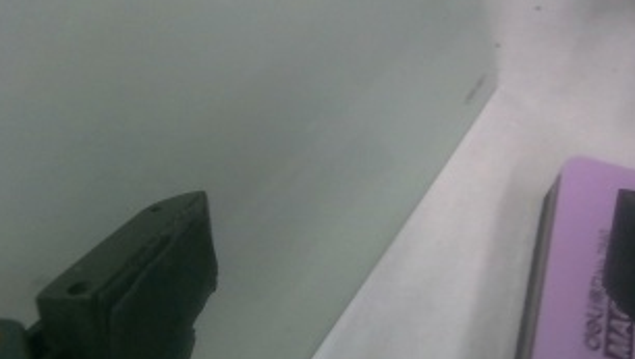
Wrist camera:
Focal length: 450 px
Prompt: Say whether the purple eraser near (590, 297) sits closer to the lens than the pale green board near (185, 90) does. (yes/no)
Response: no

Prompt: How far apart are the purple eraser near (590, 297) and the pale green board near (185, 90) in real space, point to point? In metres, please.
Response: ~0.138 metres

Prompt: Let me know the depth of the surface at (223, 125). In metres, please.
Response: ~0.120 metres

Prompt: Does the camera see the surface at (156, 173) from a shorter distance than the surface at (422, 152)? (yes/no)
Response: yes

